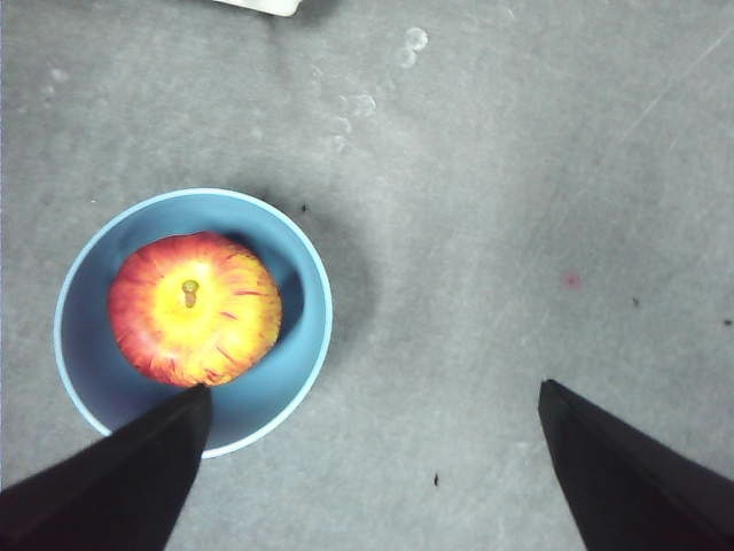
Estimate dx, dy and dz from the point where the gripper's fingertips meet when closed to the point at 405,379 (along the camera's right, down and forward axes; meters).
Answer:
(0.015, 0.027, 0.157)

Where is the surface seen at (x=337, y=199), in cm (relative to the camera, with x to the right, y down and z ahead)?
(-2.3, -4.4, 30.3)

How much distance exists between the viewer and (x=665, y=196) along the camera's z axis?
0.308m

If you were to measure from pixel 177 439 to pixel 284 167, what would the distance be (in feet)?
0.735

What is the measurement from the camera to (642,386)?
0.283 m

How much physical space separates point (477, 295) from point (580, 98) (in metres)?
0.143

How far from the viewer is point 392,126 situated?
0.314m

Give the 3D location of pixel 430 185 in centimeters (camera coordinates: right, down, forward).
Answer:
(3.2, -5.3, 30.6)

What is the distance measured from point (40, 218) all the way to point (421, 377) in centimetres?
23.2

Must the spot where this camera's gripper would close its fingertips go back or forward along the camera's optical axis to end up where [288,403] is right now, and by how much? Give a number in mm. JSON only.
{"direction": "forward", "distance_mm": 104}

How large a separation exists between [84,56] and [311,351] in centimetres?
23.8

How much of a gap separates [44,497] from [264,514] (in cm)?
20.7

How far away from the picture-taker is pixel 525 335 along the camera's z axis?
0.287 m

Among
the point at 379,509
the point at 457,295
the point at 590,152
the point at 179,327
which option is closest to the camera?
the point at 179,327

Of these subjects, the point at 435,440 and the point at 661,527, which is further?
the point at 435,440

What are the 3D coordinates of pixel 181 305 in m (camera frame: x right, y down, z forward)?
(-0.084, 0.014, 0.225)

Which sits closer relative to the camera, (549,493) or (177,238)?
(177,238)

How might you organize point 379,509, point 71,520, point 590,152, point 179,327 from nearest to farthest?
1. point 71,520
2. point 179,327
3. point 379,509
4. point 590,152

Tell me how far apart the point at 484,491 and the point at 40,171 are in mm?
305

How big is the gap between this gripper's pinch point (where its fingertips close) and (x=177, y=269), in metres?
0.137

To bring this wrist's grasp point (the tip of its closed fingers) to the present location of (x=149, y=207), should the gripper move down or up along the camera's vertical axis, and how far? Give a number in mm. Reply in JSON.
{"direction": "up", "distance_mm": 61}

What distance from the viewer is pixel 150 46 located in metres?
0.321

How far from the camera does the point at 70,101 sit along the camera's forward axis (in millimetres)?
311

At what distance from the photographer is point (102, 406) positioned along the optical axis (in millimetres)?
223

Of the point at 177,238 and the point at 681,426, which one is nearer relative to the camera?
the point at 177,238

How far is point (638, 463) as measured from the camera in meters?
0.084

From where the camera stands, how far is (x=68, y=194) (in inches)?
11.71
